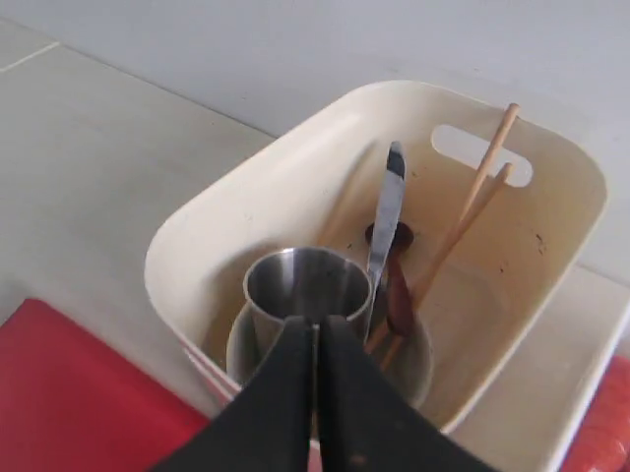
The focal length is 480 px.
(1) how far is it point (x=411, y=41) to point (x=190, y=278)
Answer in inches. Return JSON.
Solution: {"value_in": 9.5}
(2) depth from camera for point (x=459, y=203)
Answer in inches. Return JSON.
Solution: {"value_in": 15.0}
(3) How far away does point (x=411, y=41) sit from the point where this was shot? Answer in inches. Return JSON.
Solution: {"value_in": 14.6}
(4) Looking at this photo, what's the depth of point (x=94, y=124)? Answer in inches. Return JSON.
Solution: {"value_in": 22.1}
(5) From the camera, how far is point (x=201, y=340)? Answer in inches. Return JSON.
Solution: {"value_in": 11.9}
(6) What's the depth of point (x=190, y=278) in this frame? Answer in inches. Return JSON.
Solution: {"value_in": 11.1}
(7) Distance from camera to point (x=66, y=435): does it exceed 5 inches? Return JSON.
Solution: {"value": true}
